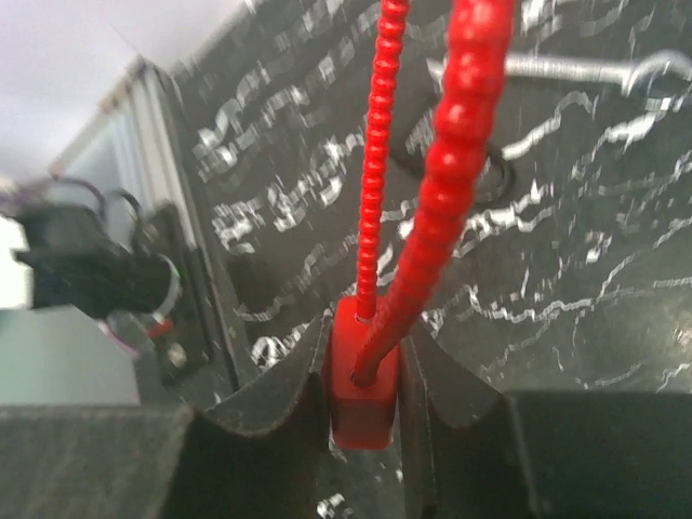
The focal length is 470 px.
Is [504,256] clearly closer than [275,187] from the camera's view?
Yes

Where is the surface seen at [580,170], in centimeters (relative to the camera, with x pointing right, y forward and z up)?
(15.3, 29.6, 5.8)

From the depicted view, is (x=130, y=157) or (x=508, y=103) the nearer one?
(x=508, y=103)

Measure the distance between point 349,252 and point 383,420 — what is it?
27.7 centimetres

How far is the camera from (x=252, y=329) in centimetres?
43.0

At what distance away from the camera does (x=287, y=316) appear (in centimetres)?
41.0

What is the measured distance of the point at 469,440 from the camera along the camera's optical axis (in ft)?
0.151

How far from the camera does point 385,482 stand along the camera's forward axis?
0.329 m

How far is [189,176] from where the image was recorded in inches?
20.86

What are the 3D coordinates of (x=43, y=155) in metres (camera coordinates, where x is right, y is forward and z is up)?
(-0.433, 0.697, 0.150)

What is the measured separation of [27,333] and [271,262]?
442 mm

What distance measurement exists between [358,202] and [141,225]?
282mm

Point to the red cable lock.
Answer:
[360, 417]

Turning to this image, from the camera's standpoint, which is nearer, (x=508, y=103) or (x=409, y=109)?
(x=508, y=103)

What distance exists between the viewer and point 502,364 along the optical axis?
30.0cm

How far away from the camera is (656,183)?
10.61 inches

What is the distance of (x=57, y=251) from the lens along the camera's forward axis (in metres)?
0.381

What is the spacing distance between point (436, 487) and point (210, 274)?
43.2cm
